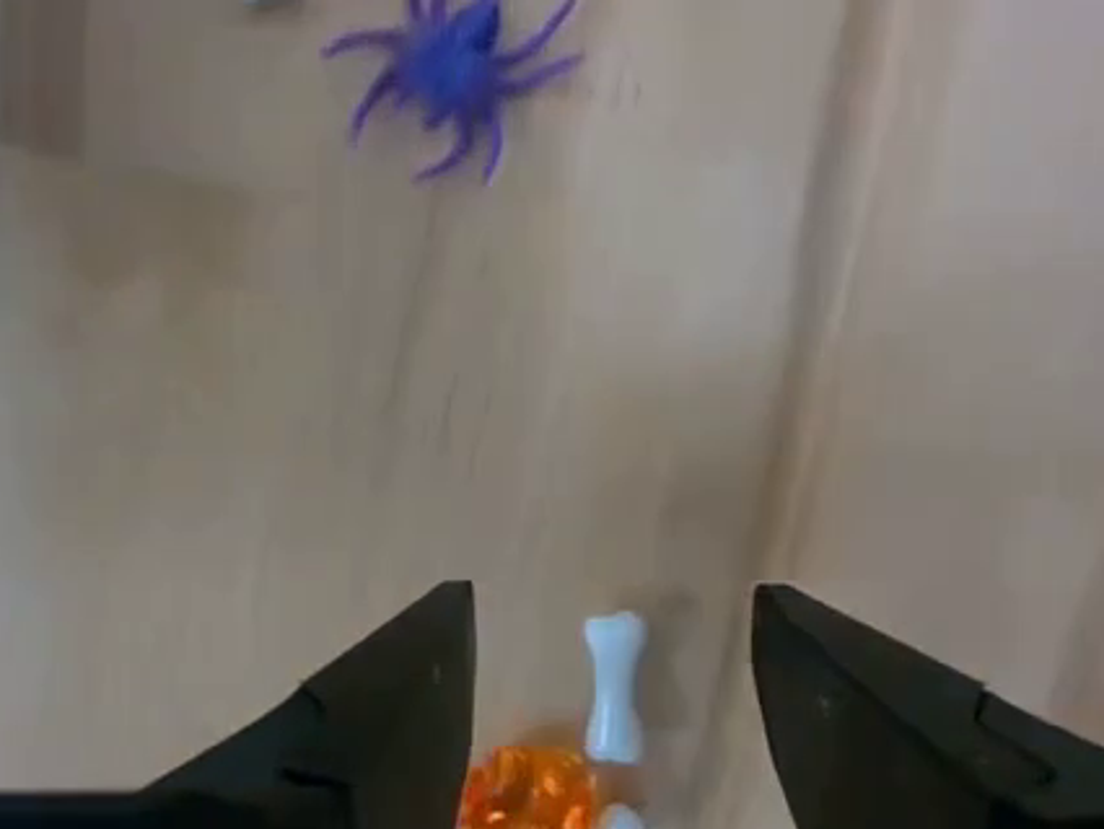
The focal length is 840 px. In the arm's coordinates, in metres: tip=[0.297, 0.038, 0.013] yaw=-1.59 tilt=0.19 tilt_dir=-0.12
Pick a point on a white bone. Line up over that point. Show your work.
White bone: pixel (612, 685)
Spot straight below the gripper: (603, 572)
Offset right in the picture ≈ 0.001 m
Offset up in the picture ≈ -0.019 m
Picture right, in the arm's axes = (cos(yaw), sin(yaw)) = (cos(-1.59), sin(-1.59)) = (-0.019, -1.000)
Picture up, in the arm's axes = (-sin(yaw), cos(yaw)) = (1.000, -0.019)
Move = offset right × picture right + offset up × picture up = 0.001 × (-0.019, -1.000) + (-0.019) × (1.000, -0.019) = (-0.019, -0.001) m
Target = tip + move = (0.297, 0.038) + (-0.019, -0.001) = (0.278, 0.037) m
Length of the move = √((-0.019)² + (-0.001)²) = 0.019 m
Lined up to begin with (within 0.02 m)? 0.019 < 0.02, so yes
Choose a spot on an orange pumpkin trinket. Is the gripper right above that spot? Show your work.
Orange pumpkin trinket: pixel (527, 809)
Spot straight below the gripper: (603, 572)
Offset right in the picture ≈ -0.012 m
Offset up in the picture ≈ -0.038 m
Picture right, in the arm's axes = (cos(yaw), sin(yaw)) = (cos(-1.59), sin(-1.59)) = (-0.019, -1.000)
Picture up, in the arm's axes = (-sin(yaw), cos(yaw)) = (1.000, -0.019)
Move = offset right × picture right + offset up × picture up = -0.012 × (-0.019, -1.000) + (-0.038) × (1.000, -0.019) = (-0.038, 0.013) m
Target = tip + move = (0.297, 0.038) + (-0.038, 0.013) = (0.259, 0.051) m
Length of the move = √((-0.038)² + 0.013²) = 0.040 m
Lined up (within 0.02 m)? 0.040 ≥ 0.02, so no
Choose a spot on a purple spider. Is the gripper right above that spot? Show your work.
Purple spider: pixel (460, 60)
Spot straight below the gripper: (603, 572)
Offset right in the picture ≈ -0.020 m
Offset up in the picture ≈ 0.075 m
Picture right, in the arm's axes = (cos(yaw), sin(yaw)) = (cos(-1.59), sin(-1.59)) = (-0.019, -1.000)
Picture up, in the arm's axes = (-sin(yaw), cos(yaw)) = (1.000, -0.019)
Move = offset right × picture right + offset up × picture up = -0.020 × (-0.019, -1.000) + 0.075 × (1.000, -0.019) = (0.075, 0.019) m
Target = tip + move = (0.297, 0.038) + (0.075, 0.019) = (0.372, 0.057) m
Length of the move = √(0.075² + 0.019²) = 0.077 m
Lined up (within 0.02 m)? 0.077 ≥ 0.02, so no
